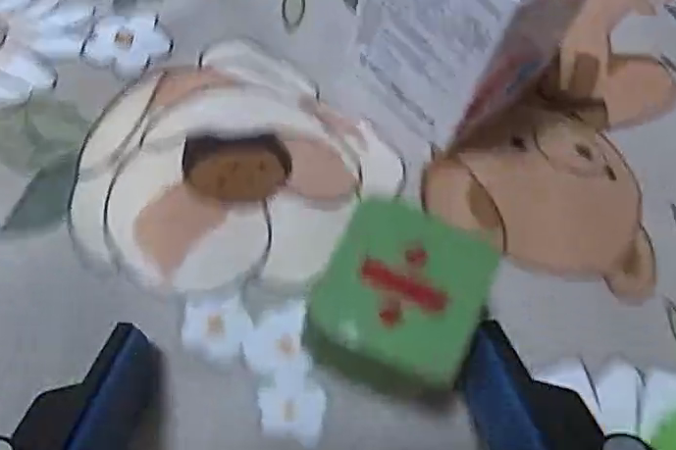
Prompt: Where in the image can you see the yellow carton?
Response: Not visible

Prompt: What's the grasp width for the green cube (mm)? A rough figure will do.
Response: 29 millimeters

